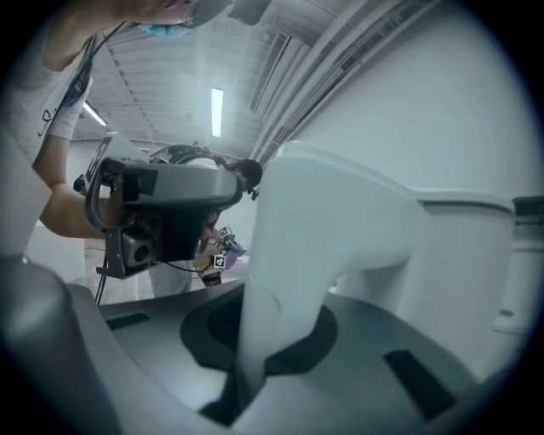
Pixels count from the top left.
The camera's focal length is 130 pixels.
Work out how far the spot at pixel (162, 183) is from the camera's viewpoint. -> Looks like 8 cm.
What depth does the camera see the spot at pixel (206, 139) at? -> Around 258 cm.
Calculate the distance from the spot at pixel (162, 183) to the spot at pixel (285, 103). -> Around 195 cm.
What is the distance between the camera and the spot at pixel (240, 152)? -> About 308 cm.
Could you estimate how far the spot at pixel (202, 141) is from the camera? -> Estimated at 265 cm.
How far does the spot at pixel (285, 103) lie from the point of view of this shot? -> Approximately 136 cm.
